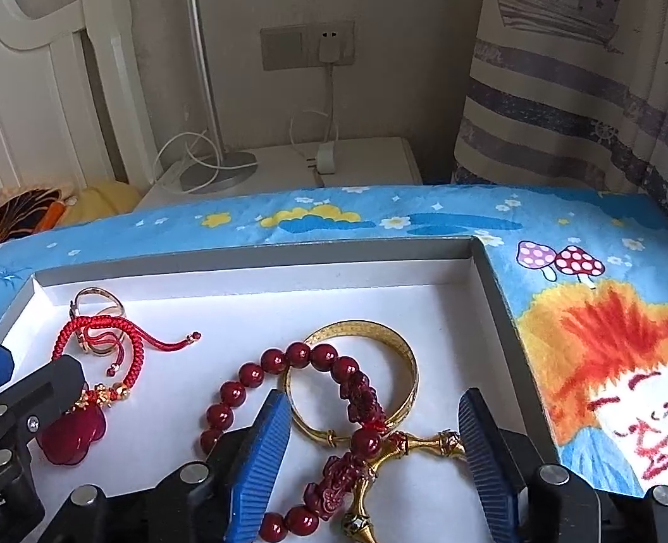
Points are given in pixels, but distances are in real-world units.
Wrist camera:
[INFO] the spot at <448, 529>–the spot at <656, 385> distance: 13.1 centimetres
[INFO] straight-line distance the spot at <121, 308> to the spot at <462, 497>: 20.2 centimetres
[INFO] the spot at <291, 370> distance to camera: 17.0 centimetres
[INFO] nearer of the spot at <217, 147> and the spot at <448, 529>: the spot at <448, 529>
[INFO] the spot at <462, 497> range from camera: 11.9 centimetres
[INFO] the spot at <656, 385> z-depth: 14.0 centimetres
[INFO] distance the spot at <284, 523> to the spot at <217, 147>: 68.6 centimetres
